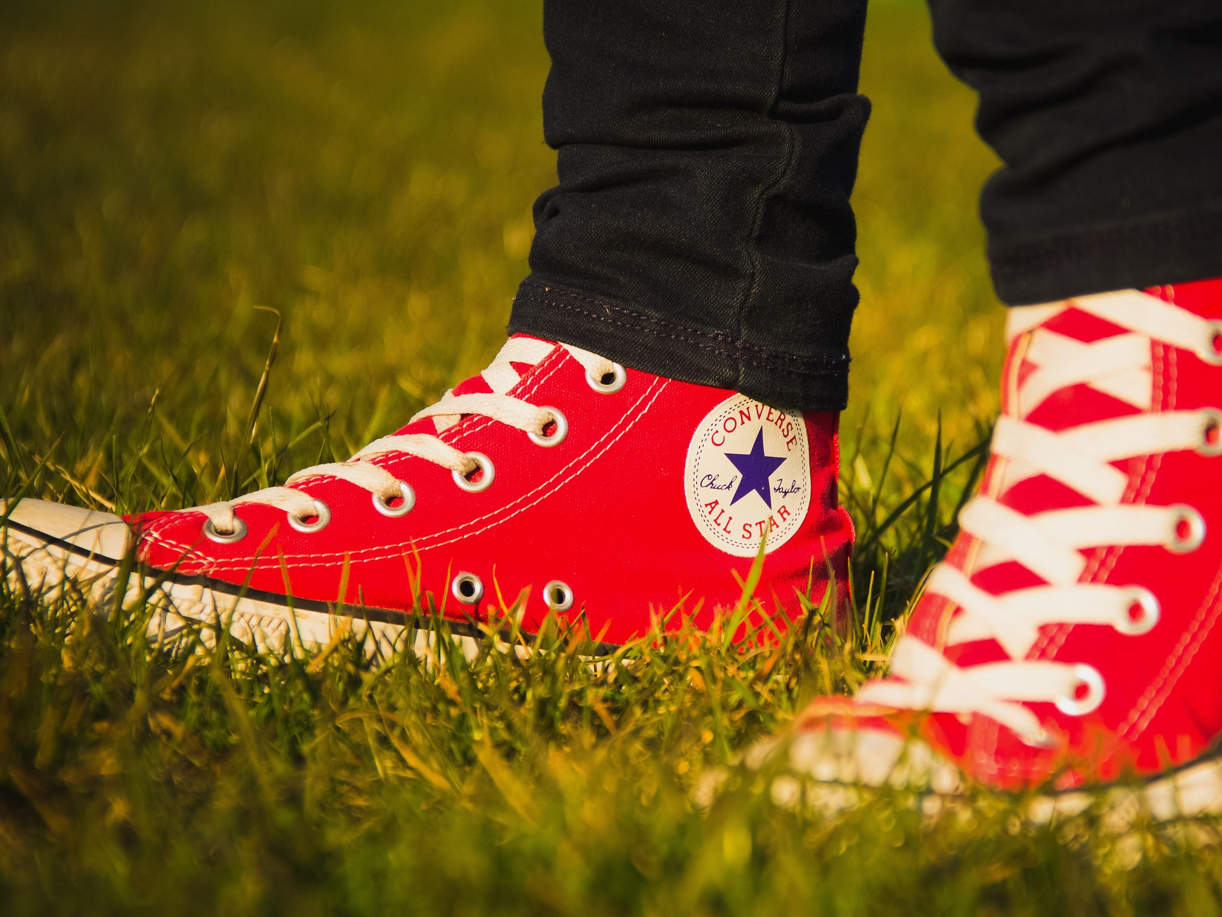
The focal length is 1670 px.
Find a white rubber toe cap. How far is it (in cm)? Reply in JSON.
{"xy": [59, 527], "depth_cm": 51.2}
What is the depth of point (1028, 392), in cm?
45.3
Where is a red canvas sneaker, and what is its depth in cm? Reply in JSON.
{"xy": [492, 515], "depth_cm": 52.8}
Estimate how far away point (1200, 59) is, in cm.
41.3
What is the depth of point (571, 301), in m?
0.528
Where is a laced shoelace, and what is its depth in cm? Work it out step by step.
Pixel: (1063, 523)
Endpoints: (970, 714), (1168, 303)
Apparent span = √((1168 − 970)² + (714 − 303)²) = 456 px
Physical span ≈ 12.0 cm
Distance from the camera = focal length × physical span / apparent span = 1670 × 12.0 / 456 = 43.9 cm
